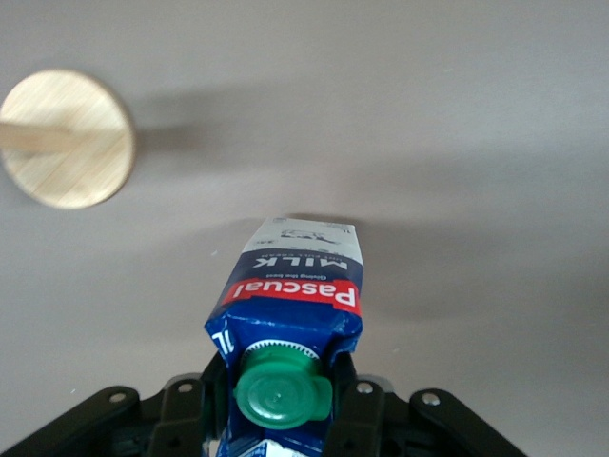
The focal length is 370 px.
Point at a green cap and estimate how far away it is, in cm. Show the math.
Position in the image: (282, 392)
Endpoints: (283, 347), (283, 428)
Size in the image = 428 − 347 = 81 px
Physical size ≈ 3.0 cm
Distance from the camera = focal length × physical size ÷ size in the image = 370 × 3.0 ÷ 81 = 13.7 cm
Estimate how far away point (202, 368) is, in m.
0.390
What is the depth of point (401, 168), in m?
0.346
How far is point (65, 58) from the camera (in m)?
0.336
